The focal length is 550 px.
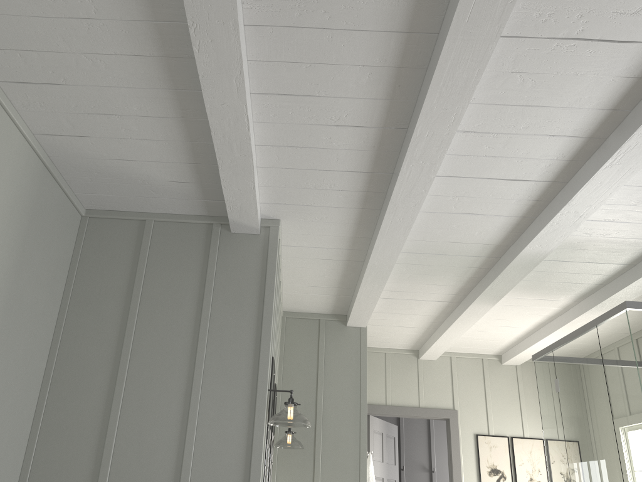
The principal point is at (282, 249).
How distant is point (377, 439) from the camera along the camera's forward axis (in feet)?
18.5

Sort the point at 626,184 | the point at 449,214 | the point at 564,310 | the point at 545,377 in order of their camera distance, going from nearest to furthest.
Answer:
the point at 626,184
the point at 449,214
the point at 545,377
the point at 564,310

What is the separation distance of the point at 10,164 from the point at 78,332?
996 millimetres

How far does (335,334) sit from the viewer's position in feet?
15.8

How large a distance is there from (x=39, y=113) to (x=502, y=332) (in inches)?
167

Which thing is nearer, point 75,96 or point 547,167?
point 75,96

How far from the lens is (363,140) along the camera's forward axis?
8.24 feet

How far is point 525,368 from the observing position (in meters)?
5.70

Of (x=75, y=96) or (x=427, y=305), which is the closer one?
(x=75, y=96)

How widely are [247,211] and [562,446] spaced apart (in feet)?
8.32

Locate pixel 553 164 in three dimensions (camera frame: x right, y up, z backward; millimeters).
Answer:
(1265, 396, -2586)

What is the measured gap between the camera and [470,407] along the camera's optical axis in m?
5.55

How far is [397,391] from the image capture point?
18.4 ft

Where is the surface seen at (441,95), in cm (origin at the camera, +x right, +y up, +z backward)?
(59, 57, -206)

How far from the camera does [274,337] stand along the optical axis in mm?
3408

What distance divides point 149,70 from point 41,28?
40cm

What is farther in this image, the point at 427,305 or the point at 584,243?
the point at 427,305

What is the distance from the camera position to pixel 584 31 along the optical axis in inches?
73.6

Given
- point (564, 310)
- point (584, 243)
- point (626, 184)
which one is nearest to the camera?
point (626, 184)

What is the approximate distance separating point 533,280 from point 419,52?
245cm

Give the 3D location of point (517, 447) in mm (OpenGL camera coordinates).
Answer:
(2280, -1919, -5374)

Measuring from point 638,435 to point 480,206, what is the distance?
54.6 inches

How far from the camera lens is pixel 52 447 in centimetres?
278
